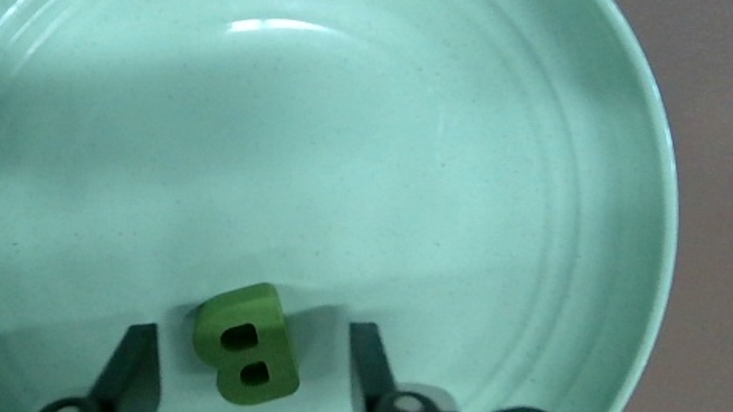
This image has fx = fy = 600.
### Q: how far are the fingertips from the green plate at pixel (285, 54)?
I'd put it at 3.2 in.

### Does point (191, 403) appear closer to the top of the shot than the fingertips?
No.

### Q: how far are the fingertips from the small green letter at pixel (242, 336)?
I'd put it at 0.3 in.

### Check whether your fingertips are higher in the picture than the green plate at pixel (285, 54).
No.

